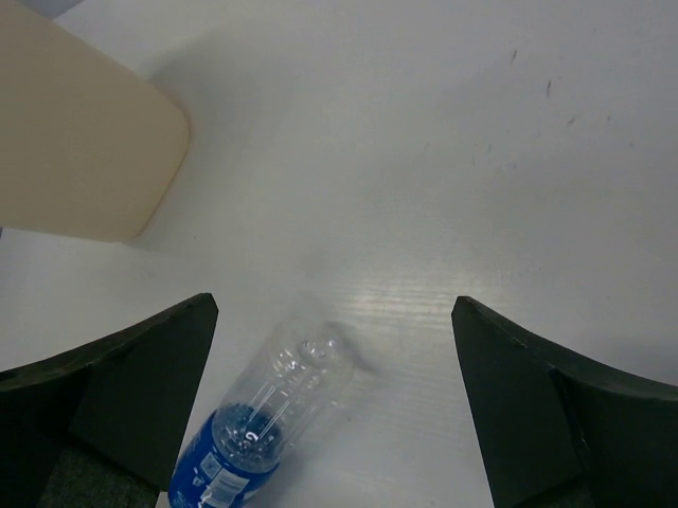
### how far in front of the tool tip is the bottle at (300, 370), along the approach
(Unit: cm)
5.9 cm

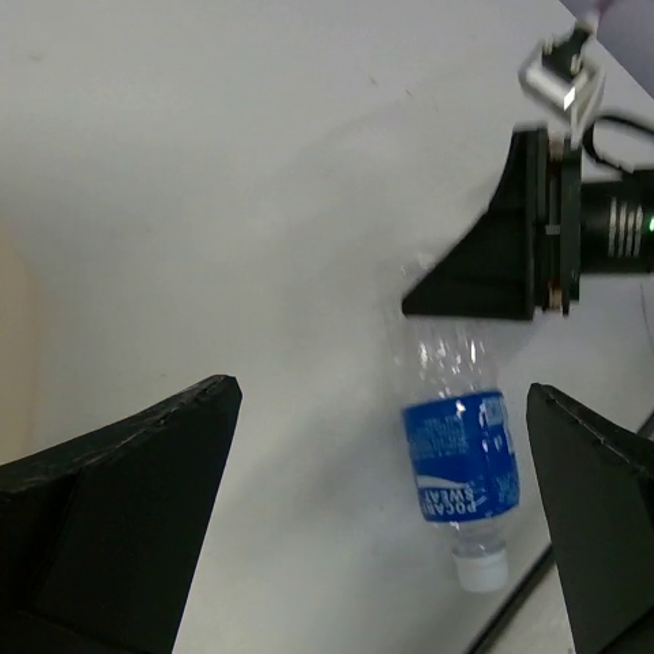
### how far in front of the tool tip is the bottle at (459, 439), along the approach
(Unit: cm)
6.8 cm

